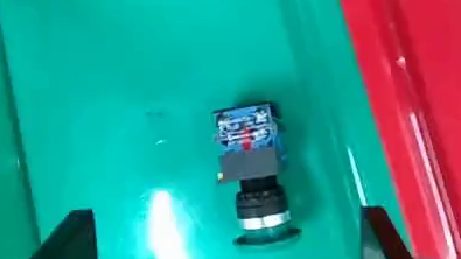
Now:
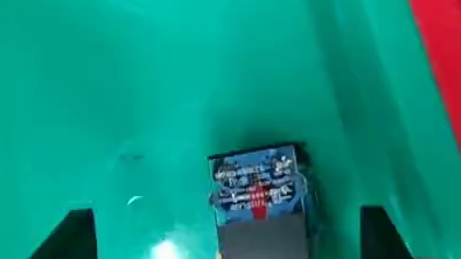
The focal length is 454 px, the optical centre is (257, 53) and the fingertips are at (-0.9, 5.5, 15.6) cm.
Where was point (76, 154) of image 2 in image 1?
[114, 111]
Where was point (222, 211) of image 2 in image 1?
[222, 146]
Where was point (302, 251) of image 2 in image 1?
[274, 169]
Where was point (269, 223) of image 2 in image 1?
[252, 153]
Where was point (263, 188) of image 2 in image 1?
[248, 131]
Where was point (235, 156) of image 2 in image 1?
[230, 111]
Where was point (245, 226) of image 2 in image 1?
[237, 155]
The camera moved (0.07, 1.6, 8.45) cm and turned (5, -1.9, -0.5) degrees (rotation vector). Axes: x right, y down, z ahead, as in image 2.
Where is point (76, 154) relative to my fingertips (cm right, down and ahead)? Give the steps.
Match in image 1: (114, 111)
Lens distortion: small
Without the rotation = (114, 111) rotated by (-5, 1.9, 0.5) degrees = (128, 150)
Disparity in x = 128 - 76 = 52 px
Pixels from centre = 128 - 257 = -129 px
Depth = (focal length × move right - pixels from centre × move ahead) / disparity = (454 × 0.07 - (-129) × 8.45) / 52 = (31.78 - (-1090.05)) / 52 = 1121.83 / 52 = 21.6 cm
Right of the camera = (x - centre x) × depth / focal length = (76 - 257) × 21.6 / 454 = -8.6 cm
Down from the camera = (y - centre y) × depth / focal length = (154 - 53) × 21.6 / 454 = 4.8 cm
From the fingertips = (right, down, depth) - fingertips = (-8.6, 4.8, 21.6) - (-0.9, 5.5, 15.6) = (-7.7, -0.7, 6.0) cm
Between the fingers? no
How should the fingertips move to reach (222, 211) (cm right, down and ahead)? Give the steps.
Match in image 1: (222, 146)
Lens distortion: small, but there's too little parallax to triangulate reliably
Estimated depth ≈ 16.2 cm
Right of the camera = (x - centre x) × depth / focal length = (222 - 257) × 16.2 / 454 = -1.2 cm
Down from the camera = (y - centre y) × depth / focal length = (211 - 53) × 16.2 / 454 = 5.6 cm
From the fingertips = (right, down, depth) - fingertips = (-1.2, 5.6, 16.2) - (-0.9, 5.5, 15.6) = (-0.3, 0.1, 0.6) cm
Between the fingers? maybe
